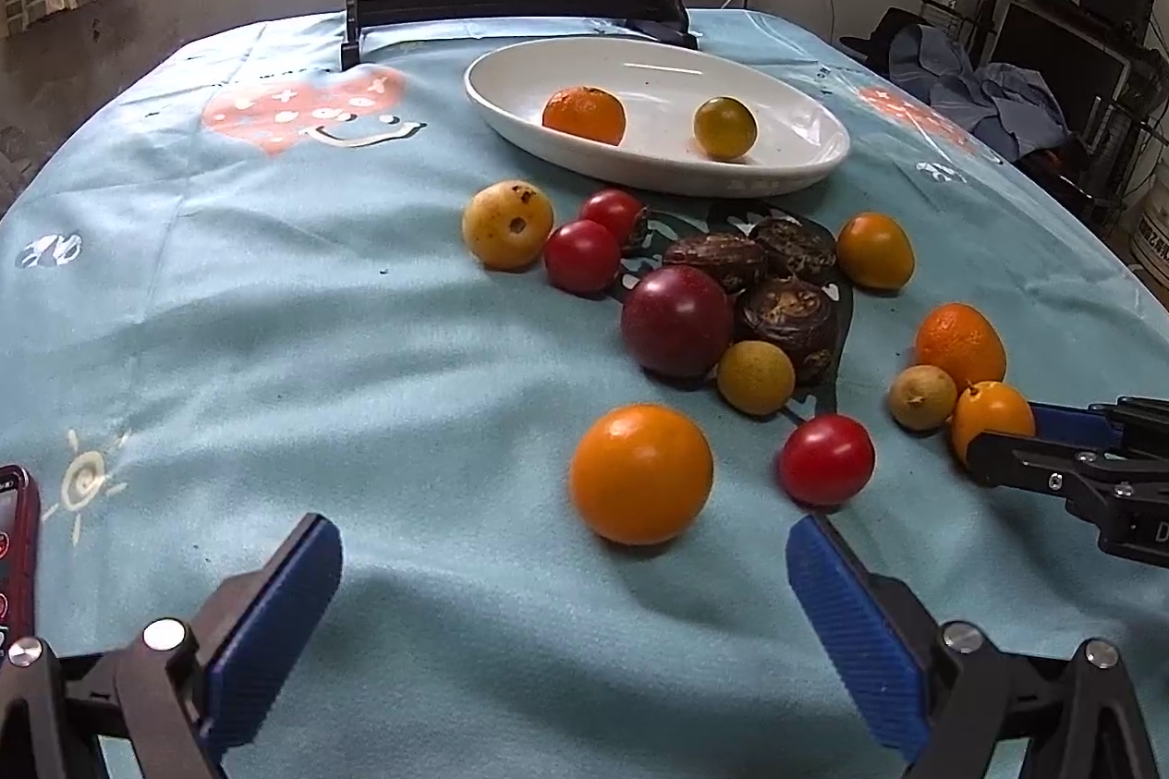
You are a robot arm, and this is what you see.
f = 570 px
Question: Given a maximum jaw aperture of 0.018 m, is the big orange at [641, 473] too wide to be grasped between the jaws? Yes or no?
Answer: yes

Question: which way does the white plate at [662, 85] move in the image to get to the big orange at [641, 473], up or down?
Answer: down

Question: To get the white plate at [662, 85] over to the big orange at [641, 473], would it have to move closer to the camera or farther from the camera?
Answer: closer

